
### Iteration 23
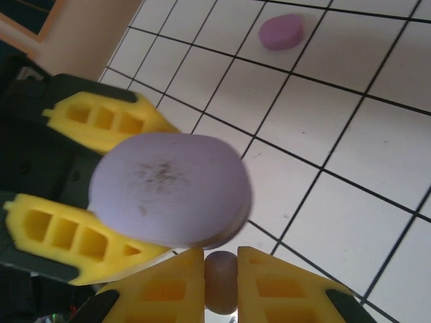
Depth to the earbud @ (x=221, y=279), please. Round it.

0.08 metres

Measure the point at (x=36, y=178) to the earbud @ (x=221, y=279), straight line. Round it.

0.11 metres


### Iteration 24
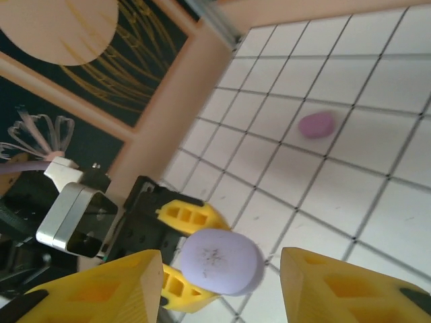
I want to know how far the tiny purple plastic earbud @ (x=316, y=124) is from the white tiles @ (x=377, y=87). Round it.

0.11 metres

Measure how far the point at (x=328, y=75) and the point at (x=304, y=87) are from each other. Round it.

0.05 metres

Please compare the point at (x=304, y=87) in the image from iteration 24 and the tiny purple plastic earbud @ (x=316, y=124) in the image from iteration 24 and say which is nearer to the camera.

the tiny purple plastic earbud @ (x=316, y=124) in the image from iteration 24

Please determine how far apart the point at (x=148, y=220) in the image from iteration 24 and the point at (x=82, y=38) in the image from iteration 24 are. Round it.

0.57 metres

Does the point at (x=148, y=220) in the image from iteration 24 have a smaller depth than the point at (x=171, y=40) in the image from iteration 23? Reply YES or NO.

YES

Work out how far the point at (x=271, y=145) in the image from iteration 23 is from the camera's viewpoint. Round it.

0.35 metres

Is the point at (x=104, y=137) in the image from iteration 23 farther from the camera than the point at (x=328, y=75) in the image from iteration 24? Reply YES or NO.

NO

